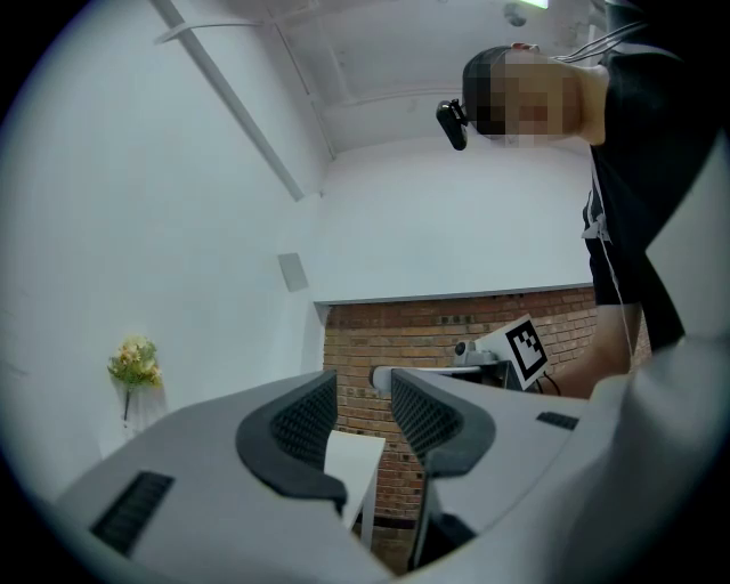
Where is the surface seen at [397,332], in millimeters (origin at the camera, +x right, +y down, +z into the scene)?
(184, 231, 930)

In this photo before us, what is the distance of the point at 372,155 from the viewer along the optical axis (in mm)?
1349

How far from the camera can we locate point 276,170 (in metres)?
0.844

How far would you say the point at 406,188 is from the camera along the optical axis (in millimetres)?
1093

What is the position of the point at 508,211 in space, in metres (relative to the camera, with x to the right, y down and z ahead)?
(0.916, -0.507, 0.853)

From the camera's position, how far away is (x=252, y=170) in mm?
683

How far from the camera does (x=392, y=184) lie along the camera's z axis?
1.138m

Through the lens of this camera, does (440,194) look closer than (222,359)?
No

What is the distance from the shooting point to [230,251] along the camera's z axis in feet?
2.011

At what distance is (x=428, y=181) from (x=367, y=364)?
1280mm

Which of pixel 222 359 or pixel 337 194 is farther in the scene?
pixel 337 194

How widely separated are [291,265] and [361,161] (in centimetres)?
119.2

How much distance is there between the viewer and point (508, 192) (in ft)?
2.953

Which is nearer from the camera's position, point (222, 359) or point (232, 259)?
point (222, 359)

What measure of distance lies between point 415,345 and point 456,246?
0.580 metres

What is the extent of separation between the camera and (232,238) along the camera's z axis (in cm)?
61.6

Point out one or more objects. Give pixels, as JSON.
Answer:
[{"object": "white table", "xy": [351, 468]}]

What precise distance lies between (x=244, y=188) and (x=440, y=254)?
104.8 cm
